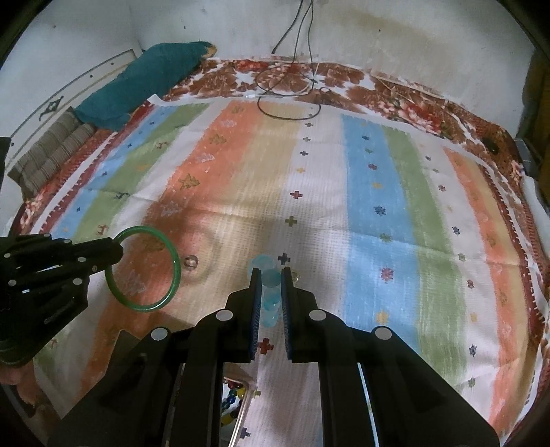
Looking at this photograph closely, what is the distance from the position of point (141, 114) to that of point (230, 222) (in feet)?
1.864

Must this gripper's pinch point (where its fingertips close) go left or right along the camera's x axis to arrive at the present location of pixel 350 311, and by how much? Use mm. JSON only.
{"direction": "right", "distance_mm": 90}

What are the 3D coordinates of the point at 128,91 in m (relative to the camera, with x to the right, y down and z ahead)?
(-0.529, -0.485, 0.514)

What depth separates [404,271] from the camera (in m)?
0.253

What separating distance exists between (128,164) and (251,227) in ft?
1.154

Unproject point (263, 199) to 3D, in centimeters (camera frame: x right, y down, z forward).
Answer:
(-1.6, -4.0, 32.6)

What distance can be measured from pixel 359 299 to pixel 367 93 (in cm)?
69.1

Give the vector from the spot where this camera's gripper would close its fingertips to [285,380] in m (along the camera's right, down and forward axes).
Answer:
(0.011, 0.131, 0.054)

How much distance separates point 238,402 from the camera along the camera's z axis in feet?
0.542

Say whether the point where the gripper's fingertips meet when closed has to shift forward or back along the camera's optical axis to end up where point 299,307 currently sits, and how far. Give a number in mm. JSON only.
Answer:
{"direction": "back", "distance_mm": 46}

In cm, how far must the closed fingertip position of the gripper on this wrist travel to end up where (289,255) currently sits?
14.6

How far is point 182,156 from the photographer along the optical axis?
1.283 ft

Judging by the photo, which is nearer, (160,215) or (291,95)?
(160,215)

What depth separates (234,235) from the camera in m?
0.290

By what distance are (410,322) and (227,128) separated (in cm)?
51.0

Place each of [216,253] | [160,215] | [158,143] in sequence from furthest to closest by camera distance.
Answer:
1. [158,143]
2. [160,215]
3. [216,253]

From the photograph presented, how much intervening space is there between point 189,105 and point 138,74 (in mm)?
329

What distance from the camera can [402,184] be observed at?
1.165ft

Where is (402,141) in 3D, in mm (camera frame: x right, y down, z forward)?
(338, -221, 453)

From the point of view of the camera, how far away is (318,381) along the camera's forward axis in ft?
0.589

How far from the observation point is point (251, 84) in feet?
1.970

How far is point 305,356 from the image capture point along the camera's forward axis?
0.214ft

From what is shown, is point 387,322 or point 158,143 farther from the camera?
point 158,143

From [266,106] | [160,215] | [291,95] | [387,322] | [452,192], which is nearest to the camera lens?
[387,322]

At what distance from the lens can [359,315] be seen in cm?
22.4

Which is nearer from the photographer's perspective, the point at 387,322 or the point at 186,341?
the point at 186,341

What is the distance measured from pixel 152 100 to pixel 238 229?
0.638 metres
